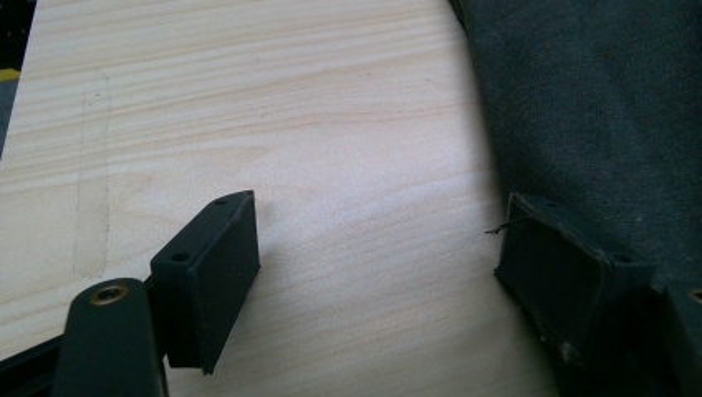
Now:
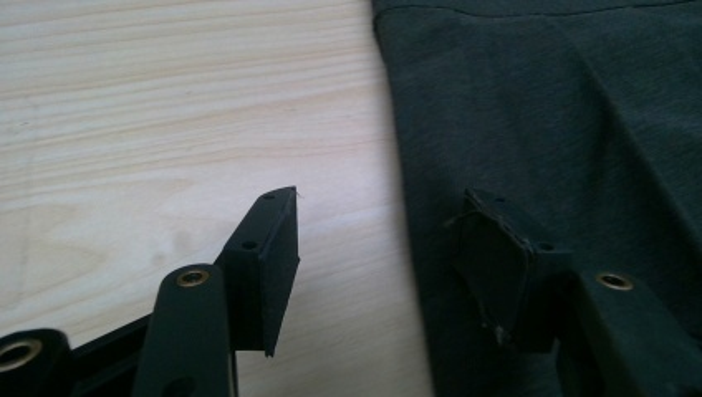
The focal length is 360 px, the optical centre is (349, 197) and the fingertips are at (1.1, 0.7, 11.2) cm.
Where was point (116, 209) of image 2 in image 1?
[193, 177]
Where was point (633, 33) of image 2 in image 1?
out of view
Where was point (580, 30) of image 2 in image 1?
out of view
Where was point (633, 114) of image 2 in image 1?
out of view
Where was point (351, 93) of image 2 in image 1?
[429, 56]
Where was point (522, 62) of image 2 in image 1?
[623, 12]
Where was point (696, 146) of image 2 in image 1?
out of view
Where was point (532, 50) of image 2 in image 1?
[632, 2]
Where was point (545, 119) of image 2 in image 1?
[655, 74]
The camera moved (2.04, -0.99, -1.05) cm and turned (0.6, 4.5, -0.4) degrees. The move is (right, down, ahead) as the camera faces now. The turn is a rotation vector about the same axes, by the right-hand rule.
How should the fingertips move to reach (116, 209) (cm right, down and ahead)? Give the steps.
Same point in image 1: (193, 177)
Lens distortion: small
Corrected for the turn = (193, 177) rotated by (-0.6, -4.5, 0.4) degrees = (158, 179)
Parallax in x = 158 - 116 = 42 px
Pixels from centre = 158 - 349 = -191 px
Depth = (focal length · move right - pixels from centre · move ahead) / parallax = (360 · 2.04 - (-191) · (-1.05)) / 42 = (734.4 - 200.55) / 42 = 533.85 / 42 = 12.7 cm
Right of the camera = (x - centre x) · depth / focal length = (116 - 349) · 12.7 / 360 = -8.2 cm
Down from the camera = (y - centre y) · depth / focal length = (209 - 197) · 12.7 / 360 = 0.4 cm
From the fingertips = (right, down, depth) - fingertips = (-8.2, 0.4, 12.7) - (1.1, 0.7, 11.2) = (-9.3, -0.3, 1.5) cm
Would closing now pinch that exact spot? no
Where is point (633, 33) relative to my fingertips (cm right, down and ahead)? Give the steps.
Same point in image 1: out of view, so can't triangulate
Depth by eye ≈ 17.4 cm
Right of the camera ≈ 13.9 cm
Down from the camera ≈ -8.0 cm
From the fingertips = (right, down, depth) - fingertips = (13.9, -8.0, 17.4) - (1.1, 0.7, 11.2) = (12.8, -8.7, 6.2) cm
Would closing now pinch that exact spot? no
